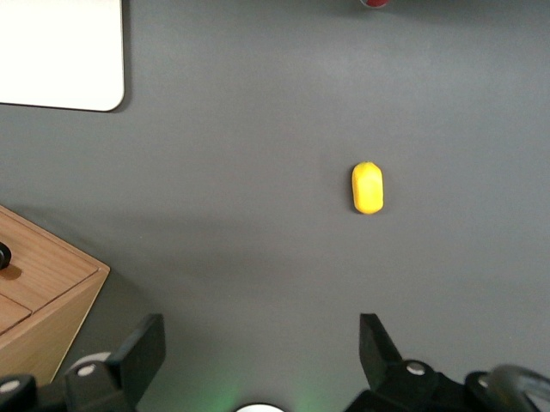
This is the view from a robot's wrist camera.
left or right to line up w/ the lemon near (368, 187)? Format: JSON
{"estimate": "right"}
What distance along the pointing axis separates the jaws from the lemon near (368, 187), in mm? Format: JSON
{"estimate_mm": 359}
